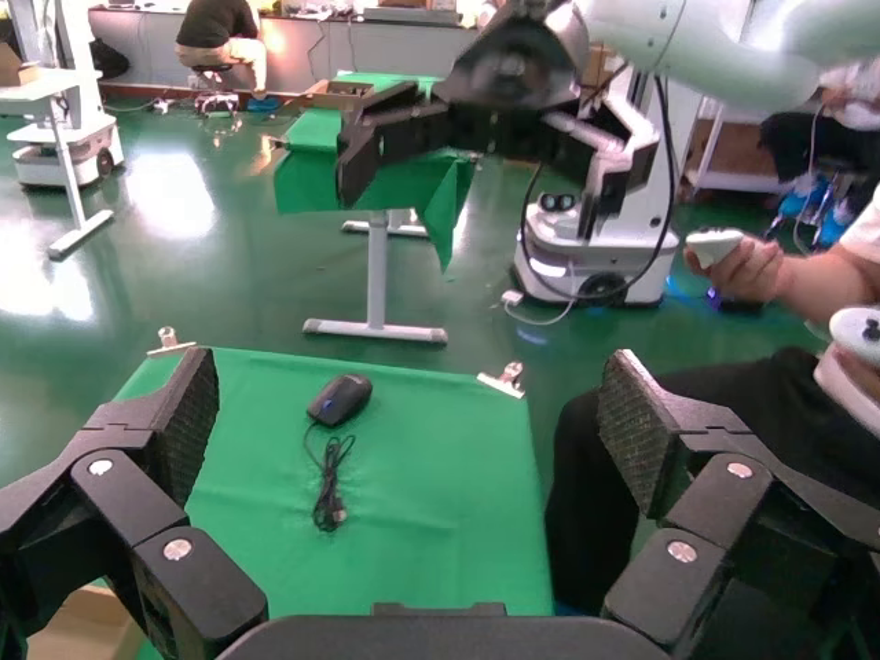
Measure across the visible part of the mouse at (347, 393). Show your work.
True size ≈ 8.8 cm
Edge pixels: (319, 422), (364, 376)
Size in the image = √((364 − 319)² + (422 − 376)²) = 64 px
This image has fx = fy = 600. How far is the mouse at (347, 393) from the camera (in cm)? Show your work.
Distance = focal length × true size / size in the image = 600 × 8.8 / 64 = 82.5 cm
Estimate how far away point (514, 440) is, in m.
0.76
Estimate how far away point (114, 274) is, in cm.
224.8
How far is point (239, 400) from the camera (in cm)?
79.8
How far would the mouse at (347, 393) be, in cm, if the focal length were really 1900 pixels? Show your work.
Distance = focal length × true size / size in the image = 1900 × 8.8 / 64 = 261.2 cm
